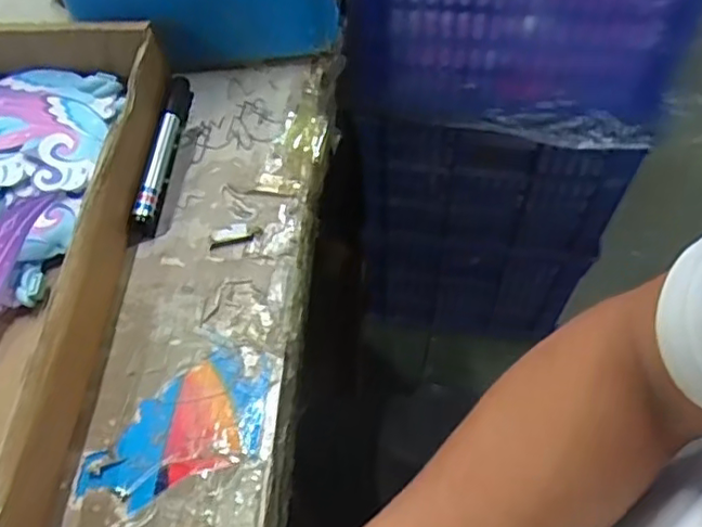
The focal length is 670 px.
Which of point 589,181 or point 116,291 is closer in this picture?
point 116,291

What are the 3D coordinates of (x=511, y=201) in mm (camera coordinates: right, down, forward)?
(207, -80, 856)

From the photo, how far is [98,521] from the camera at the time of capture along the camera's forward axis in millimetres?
354

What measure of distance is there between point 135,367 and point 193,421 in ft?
0.170

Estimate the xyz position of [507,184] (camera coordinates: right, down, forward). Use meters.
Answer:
(0.194, -0.097, 0.823)

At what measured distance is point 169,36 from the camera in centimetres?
50.8

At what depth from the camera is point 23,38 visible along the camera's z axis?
48.7 cm

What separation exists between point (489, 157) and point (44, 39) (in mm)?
492

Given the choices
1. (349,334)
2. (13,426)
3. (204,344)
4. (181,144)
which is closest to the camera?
(13,426)

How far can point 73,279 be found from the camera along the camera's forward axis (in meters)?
0.378

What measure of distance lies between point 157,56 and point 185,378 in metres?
0.240

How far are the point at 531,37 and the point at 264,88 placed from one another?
0.297 metres

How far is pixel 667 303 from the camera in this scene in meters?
0.280

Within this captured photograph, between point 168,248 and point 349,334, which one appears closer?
point 168,248

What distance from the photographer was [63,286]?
14.70 inches

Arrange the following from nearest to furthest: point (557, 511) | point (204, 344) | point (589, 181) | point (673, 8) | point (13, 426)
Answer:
point (557, 511) < point (13, 426) < point (204, 344) < point (673, 8) < point (589, 181)

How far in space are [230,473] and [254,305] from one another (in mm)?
103

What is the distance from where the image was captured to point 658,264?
125.2cm

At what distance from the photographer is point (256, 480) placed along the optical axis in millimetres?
356

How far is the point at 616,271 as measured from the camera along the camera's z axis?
1250 mm

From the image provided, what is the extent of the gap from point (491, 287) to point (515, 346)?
13.8 cm

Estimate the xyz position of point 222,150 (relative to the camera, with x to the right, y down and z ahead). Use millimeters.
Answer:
(-93, -82, 483)

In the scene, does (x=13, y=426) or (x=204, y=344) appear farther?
(x=204, y=344)
